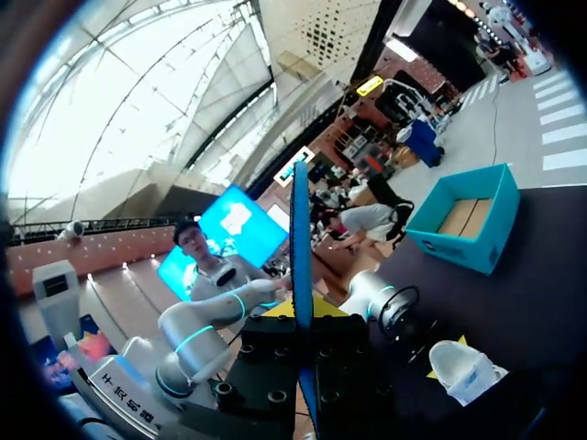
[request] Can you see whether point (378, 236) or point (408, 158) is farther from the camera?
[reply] point (408, 158)
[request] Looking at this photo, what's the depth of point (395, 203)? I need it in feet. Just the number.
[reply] 6
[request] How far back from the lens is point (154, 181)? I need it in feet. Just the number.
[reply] 13
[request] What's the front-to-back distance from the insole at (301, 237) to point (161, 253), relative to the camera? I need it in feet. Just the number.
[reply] 10
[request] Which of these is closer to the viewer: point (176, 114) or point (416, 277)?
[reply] point (416, 277)
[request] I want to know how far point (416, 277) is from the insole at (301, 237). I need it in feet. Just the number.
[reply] 2
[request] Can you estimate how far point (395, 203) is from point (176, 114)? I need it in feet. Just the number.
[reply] 16
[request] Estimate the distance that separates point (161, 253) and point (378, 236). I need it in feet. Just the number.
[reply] 12
